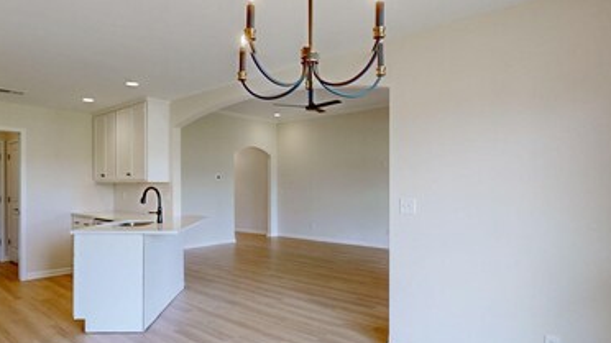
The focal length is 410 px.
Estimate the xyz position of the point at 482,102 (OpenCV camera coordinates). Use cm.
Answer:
(113, -44, 276)

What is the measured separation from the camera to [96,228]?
3.58 meters

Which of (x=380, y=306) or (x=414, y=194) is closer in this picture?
(x=414, y=194)

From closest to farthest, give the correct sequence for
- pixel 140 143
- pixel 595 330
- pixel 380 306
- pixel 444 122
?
pixel 595 330 → pixel 444 122 → pixel 380 306 → pixel 140 143

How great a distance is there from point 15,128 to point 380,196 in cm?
600

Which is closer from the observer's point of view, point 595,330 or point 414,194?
point 595,330

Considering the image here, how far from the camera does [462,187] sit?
2827mm

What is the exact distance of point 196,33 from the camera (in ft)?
10.1

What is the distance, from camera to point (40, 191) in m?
5.53

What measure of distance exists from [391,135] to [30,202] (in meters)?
5.03

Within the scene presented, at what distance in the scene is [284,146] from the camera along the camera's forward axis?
938 centimetres

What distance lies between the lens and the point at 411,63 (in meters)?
3.10

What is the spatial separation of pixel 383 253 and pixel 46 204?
5.40 metres

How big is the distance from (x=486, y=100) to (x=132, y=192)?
5036 mm

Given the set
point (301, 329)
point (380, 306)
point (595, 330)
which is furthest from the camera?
point (380, 306)

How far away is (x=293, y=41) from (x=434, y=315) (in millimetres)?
2306

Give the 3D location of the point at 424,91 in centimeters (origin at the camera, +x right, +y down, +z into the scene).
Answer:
(84, -57, 302)

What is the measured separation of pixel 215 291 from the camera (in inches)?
188

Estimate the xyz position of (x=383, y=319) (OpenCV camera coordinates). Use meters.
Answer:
(0.72, 1.40, 3.88)

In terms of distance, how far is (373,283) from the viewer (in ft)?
17.2

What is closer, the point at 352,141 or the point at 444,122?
the point at 444,122

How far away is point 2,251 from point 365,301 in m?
5.93

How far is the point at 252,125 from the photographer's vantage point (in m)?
9.04
